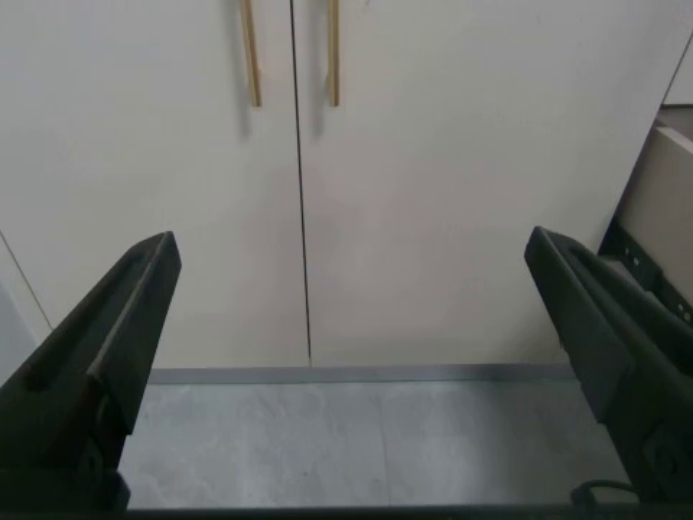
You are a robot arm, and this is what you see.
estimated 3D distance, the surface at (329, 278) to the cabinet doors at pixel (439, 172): 21.0 centimetres
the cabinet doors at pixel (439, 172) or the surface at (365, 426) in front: the cabinet doors at pixel (439, 172)
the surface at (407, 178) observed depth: 57.5 centimetres
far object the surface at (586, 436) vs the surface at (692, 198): the surface at (586, 436)
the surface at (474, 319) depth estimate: 73.3 centimetres
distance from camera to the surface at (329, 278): 66.8 centimetres
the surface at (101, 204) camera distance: 57.5 centimetres
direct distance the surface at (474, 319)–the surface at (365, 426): 27.5 centimetres
